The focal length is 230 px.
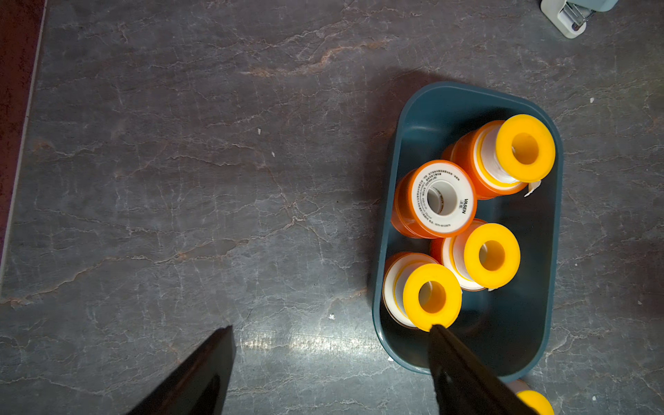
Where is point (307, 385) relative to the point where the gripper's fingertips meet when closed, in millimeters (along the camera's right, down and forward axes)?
(-24, 130, 156)

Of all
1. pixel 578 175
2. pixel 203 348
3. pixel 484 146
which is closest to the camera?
pixel 203 348

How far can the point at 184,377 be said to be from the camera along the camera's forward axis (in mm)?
68

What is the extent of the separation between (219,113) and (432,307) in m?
0.29

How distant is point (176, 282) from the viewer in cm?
24.7

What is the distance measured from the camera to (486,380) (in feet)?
0.21

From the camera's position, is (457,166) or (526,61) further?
(526,61)

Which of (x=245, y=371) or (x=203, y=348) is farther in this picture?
(x=245, y=371)

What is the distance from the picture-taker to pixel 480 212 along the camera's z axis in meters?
0.28

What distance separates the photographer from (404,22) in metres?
0.29

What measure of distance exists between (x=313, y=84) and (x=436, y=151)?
16.3 cm

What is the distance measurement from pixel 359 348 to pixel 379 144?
0.716 feet

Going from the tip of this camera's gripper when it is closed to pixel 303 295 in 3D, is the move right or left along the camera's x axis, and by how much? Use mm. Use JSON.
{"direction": "left", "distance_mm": 29}

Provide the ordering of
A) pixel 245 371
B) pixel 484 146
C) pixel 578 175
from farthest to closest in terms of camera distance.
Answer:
pixel 578 175 → pixel 245 371 → pixel 484 146

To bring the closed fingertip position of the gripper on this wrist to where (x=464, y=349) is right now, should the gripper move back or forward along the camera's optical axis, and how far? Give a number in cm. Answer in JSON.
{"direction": "back", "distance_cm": 1.7}

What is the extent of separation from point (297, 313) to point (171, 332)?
0.431 ft

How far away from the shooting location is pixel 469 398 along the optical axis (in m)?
0.07

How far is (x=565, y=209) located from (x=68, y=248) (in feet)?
1.86

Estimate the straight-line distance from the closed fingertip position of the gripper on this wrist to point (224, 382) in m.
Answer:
0.04

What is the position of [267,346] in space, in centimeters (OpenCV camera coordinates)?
(-6.7, 14.1, 25.0)

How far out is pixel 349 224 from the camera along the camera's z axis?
26.7 cm

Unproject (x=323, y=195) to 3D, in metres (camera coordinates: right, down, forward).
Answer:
(-0.007, -0.010, 0.266)

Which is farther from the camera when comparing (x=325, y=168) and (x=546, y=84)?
(x=546, y=84)

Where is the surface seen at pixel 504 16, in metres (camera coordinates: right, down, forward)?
(0.226, -0.229, 0.301)

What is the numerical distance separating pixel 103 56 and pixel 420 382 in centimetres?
48.7

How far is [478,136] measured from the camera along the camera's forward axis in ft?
0.75

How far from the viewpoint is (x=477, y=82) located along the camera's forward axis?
29.2cm
